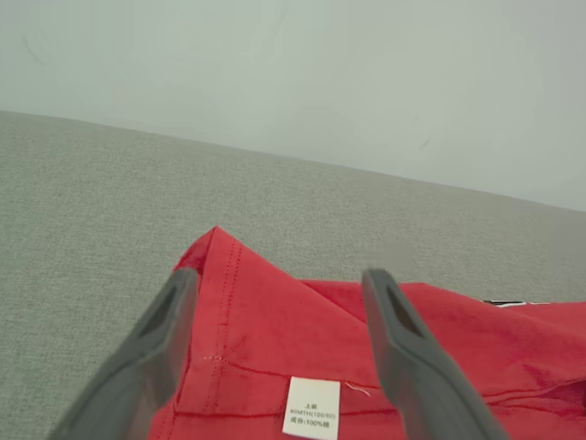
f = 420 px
What's the depth of the care label at (310, 408) in this frame?
=> 0.193 metres
What would you say the width of the care label at (310, 408) is?
=> 0.025 metres
